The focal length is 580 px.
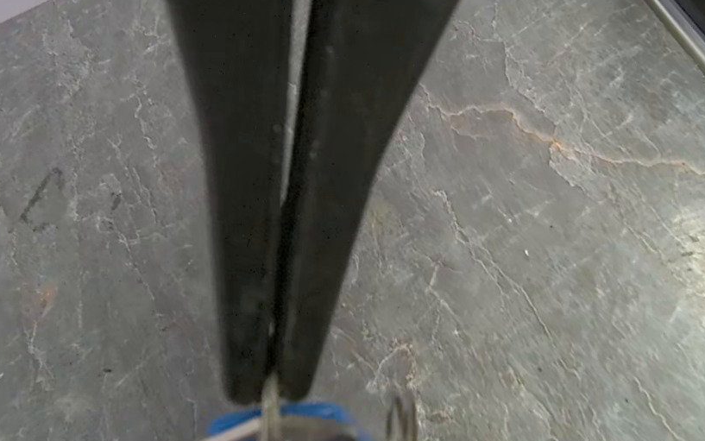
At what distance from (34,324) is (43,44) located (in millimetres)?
263

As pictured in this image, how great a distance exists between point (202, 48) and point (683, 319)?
0.247 m

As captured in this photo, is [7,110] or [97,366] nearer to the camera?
[97,366]

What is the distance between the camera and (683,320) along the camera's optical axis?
9.51 inches

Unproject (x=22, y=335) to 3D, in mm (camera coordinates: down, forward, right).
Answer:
(62, 370, -194)

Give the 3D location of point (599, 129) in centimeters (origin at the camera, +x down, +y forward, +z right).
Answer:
(-4.6, 29.7, 13.2)

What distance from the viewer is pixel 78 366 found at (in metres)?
0.345

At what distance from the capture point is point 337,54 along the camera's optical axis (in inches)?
2.51

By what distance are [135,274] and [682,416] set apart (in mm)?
295

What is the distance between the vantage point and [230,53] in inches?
2.45

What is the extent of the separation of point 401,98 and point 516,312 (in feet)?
0.724

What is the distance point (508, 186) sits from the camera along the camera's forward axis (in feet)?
0.985

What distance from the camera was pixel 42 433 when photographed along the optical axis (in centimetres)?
33.2

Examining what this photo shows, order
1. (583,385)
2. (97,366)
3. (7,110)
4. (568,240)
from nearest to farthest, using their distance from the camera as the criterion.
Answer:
(583,385)
(568,240)
(97,366)
(7,110)

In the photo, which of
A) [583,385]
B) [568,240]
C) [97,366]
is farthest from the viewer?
[97,366]

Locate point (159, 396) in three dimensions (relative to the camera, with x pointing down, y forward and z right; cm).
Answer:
(8.4, 31.7, -9.8)

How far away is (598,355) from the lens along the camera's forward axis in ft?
0.813

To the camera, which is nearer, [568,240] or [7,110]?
[568,240]

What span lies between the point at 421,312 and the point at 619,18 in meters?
0.199

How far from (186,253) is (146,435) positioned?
0.095 meters

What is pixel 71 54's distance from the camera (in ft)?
1.638

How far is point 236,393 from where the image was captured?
79mm
